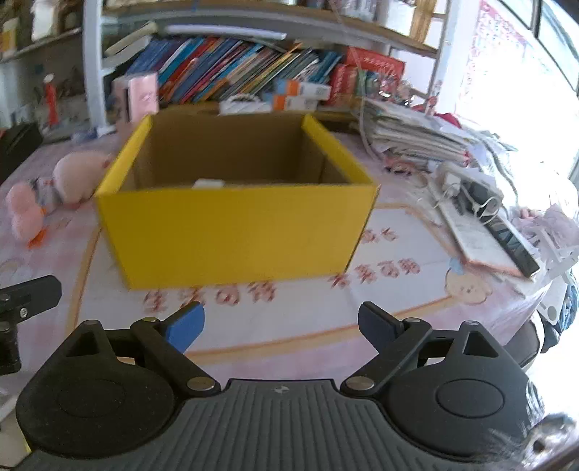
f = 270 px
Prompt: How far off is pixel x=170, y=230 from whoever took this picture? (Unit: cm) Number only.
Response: 20.9

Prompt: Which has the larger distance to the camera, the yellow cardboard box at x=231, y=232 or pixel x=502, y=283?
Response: pixel x=502, y=283

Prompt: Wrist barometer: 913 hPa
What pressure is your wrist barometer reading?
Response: 913 hPa

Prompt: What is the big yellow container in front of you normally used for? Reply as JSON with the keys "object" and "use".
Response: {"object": "yellow box", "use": "holding or storing things"}

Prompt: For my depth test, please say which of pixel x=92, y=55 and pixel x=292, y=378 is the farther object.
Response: pixel x=92, y=55

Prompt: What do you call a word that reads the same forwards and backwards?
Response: A palindrome

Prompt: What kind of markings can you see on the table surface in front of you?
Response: The pale surface has rows of small reddish printed motifs and brownish bands.

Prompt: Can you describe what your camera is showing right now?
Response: An open yellow box sits on a patterned tabletop in front of my black gripper, with a row of books behind it, a pile of papers to the right and other clutter around.

